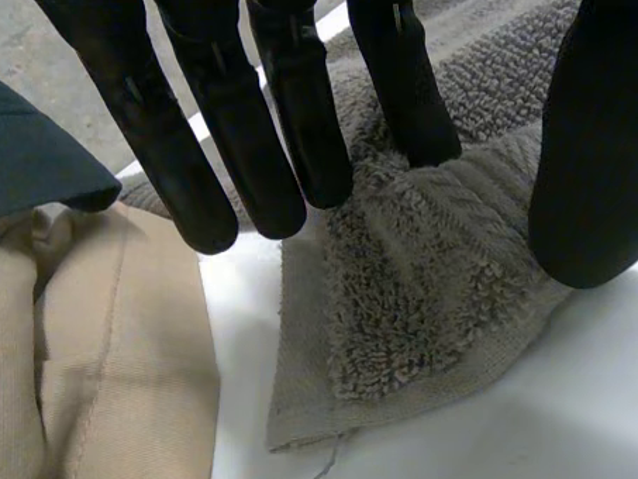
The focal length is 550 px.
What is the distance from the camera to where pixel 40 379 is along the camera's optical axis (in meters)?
0.14

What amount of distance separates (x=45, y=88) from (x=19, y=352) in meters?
0.47

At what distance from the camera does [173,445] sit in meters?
0.14

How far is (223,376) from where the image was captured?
6.35 inches

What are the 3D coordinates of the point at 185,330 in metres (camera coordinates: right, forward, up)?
(-0.042, 0.178, -0.029)

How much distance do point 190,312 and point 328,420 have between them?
0.273ft

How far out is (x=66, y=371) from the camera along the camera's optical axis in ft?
0.49

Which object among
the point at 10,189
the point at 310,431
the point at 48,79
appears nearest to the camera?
the point at 310,431

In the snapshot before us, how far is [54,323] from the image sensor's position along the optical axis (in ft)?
0.54

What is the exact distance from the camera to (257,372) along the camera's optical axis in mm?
154

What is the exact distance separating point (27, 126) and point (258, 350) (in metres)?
0.11

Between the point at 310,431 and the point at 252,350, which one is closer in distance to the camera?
the point at 310,431

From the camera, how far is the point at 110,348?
0.521ft

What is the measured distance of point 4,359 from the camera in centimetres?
13.8

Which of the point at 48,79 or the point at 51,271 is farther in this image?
the point at 48,79

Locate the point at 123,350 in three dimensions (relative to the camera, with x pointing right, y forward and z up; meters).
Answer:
(-0.055, 0.160, -0.031)

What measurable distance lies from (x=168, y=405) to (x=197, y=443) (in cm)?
1.5
